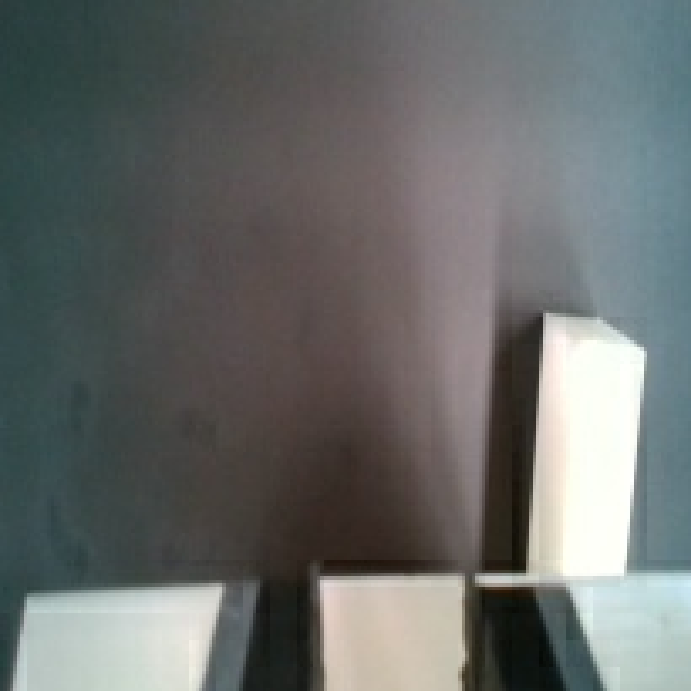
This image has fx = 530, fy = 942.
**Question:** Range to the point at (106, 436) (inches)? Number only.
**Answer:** 7.6

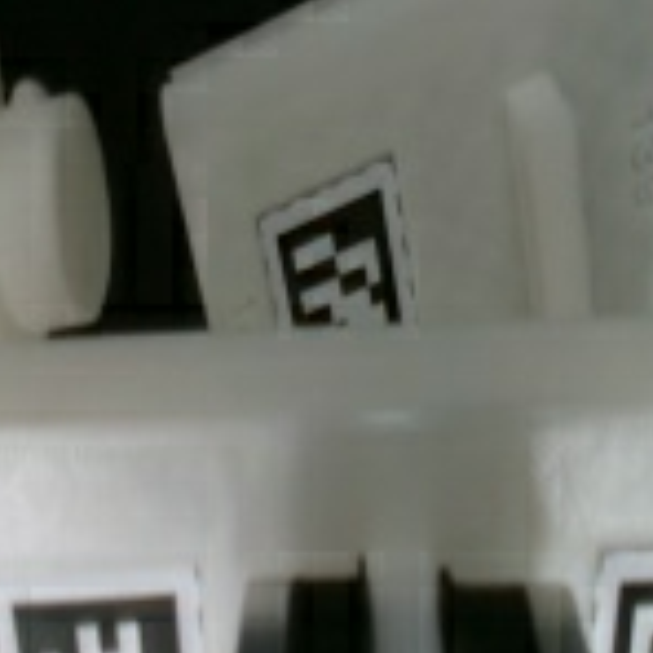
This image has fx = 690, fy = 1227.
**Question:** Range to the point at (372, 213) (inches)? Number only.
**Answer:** 5.0

